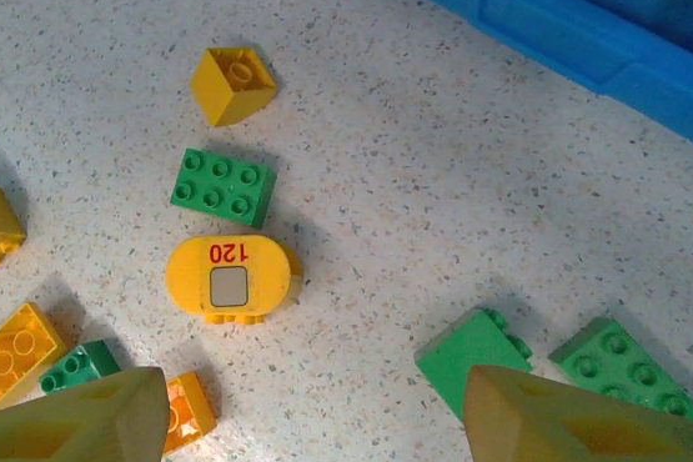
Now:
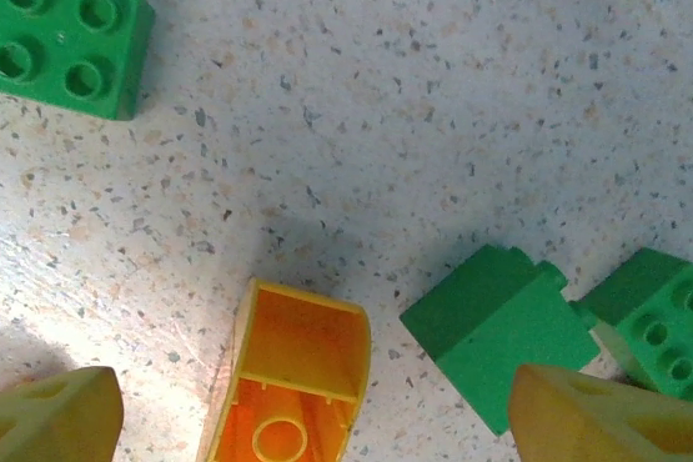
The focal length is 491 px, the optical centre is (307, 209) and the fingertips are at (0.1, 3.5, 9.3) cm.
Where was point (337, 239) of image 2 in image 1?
[371, 299]
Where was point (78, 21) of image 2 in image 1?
[239, 180]
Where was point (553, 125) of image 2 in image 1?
[512, 231]
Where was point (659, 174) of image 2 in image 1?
[601, 264]
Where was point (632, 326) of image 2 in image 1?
[572, 364]
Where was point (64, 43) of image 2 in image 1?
[232, 190]
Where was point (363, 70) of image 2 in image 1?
[386, 202]
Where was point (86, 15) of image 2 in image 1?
[243, 178]
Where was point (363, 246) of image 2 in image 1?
[388, 304]
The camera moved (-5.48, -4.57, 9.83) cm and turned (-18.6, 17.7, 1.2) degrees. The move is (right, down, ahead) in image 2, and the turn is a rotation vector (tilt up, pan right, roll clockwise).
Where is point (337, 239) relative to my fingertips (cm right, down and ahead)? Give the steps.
Match in image 1: (371, 299)
Lens distortion: small
With the camera's turn undone = (371, 299) rotated by (18.6, -17.7, -1.2) degrees = (217, 137)
Parallax in x = 217 - 337 = -120 px
Pixels from centre = 217 - 307 = -90 px
Depth = (focal length * move right - pixels from centre * move ahead) / parallax = (491 * (-5.48) - (-90) * 9.83) / (-120) = (-2690.68 - (-884.7)) / (-120) = -1805.98 / (-120) = 15.0 cm
Right of the camera = (x - centre x) * depth / focal length = (337 - 307) * 15.0 / 491 = 0.9 cm
Down from the camera = (y - centre y) * depth / focal length = (239 - 209) * 15.0 / 491 = 0.9 cm
Offset = (right, down, depth) - fingertips = (0.9, 0.9, 15.0) - (0.1, 3.5, 9.3) = (0.8, -2.6, 5.7) cm
Between the fingers? no
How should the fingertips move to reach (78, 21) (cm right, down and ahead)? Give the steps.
Match in image 1: (239, 180)
Lens distortion: small, but there's too little parallax to triangulate reliably
Depth by eye ≈ 11.5 cm
Right of the camera = (x - centre x) * depth / focal length = (78 - 307) * 11.5 / 491 = -5.4 cm
Down from the camera = (y - centre y) * depth / focal length = (21 - 209) * 11.5 / 491 = -4.4 cm
Offset = (right, down, depth) - fingertips = (-5.4, -4.4, 11.5) - (0.1, 3.5, 9.3) = (-5.5, -7.9, 2.2) cm
Between the fingers? no
